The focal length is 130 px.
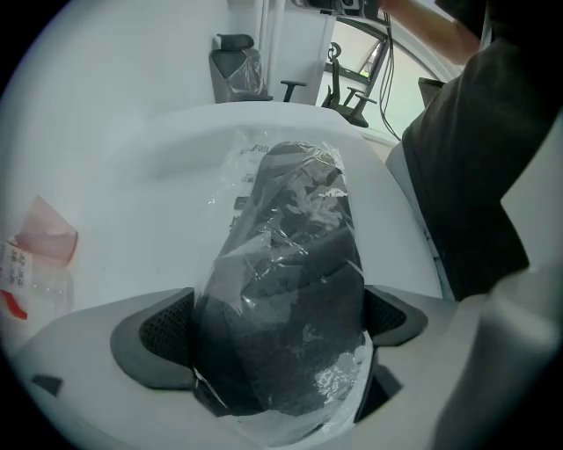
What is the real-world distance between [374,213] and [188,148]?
0.284 metres

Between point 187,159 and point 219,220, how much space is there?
0.125m

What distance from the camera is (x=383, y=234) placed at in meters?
0.132

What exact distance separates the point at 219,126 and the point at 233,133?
0.048m

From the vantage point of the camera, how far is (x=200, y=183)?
0.454ft

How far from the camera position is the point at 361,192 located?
15.7 cm

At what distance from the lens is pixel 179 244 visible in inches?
4.04

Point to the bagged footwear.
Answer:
[296,264]

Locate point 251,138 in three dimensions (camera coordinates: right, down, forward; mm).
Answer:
(-50, -138, 188)

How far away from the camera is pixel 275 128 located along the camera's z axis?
211 mm

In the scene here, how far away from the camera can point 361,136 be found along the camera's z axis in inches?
9.57

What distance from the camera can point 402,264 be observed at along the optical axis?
0.116 meters

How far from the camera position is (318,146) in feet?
0.635

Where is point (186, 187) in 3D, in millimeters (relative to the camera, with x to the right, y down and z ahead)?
(-112, -44, 134)

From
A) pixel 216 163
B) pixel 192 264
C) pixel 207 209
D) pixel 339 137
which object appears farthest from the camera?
pixel 339 137

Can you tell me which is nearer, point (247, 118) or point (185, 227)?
point (185, 227)

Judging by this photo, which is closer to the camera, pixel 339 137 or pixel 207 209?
pixel 207 209

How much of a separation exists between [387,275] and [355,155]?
0.196 metres
